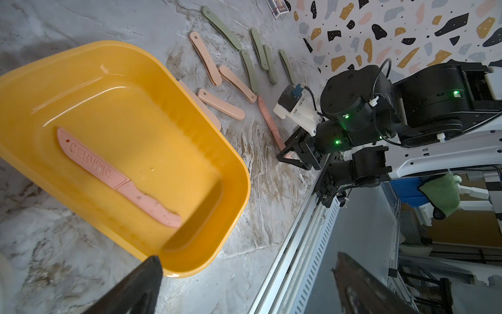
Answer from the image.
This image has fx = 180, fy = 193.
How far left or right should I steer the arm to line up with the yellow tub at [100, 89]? Left by 18.4 cm.
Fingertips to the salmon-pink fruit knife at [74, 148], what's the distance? Approx. 22.9 cm.
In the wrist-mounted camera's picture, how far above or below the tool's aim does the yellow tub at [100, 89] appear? Up by 6.5 cm.
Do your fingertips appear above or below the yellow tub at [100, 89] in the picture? Below.
